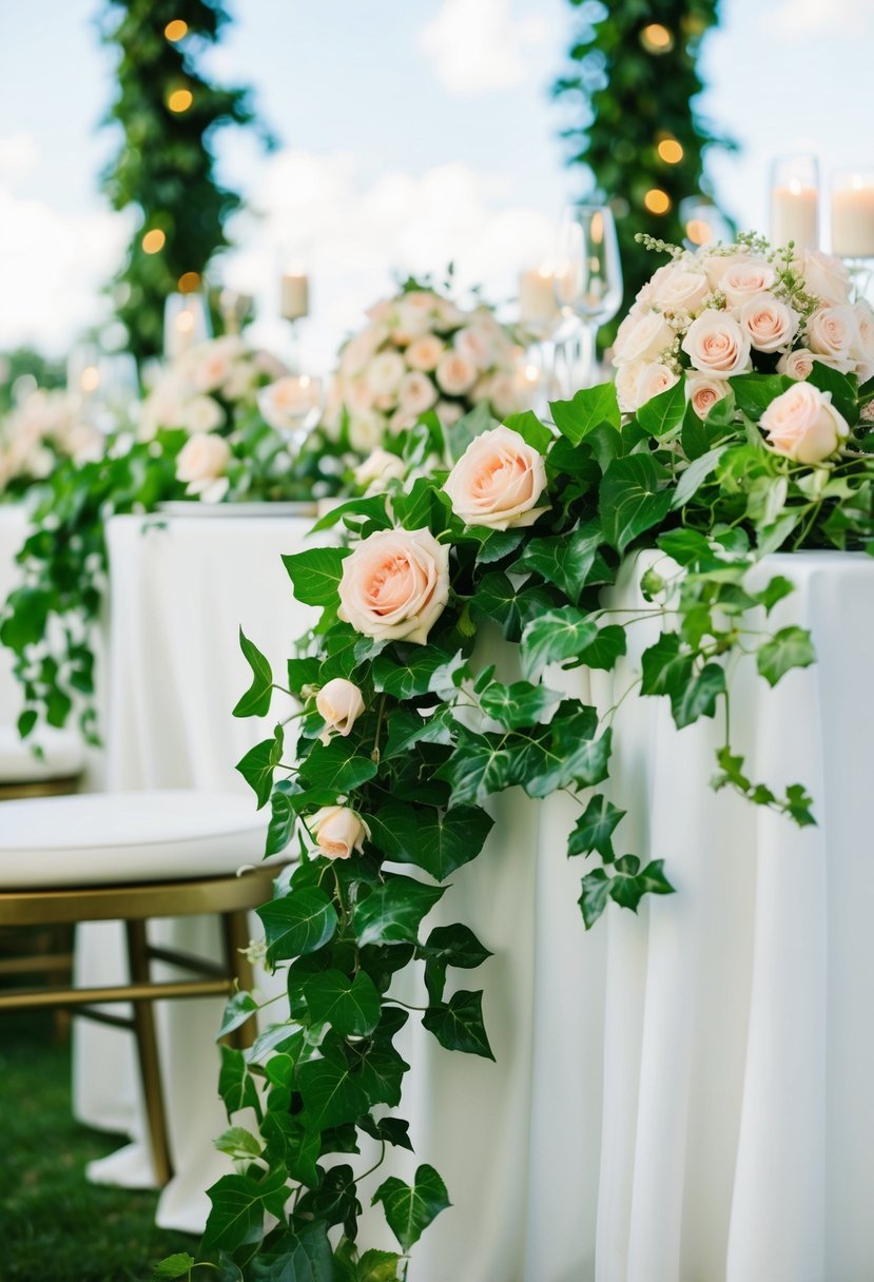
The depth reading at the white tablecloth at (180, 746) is 2.49 metres.
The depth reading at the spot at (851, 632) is 1.68 metres.
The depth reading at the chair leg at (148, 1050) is 2.42 metres.
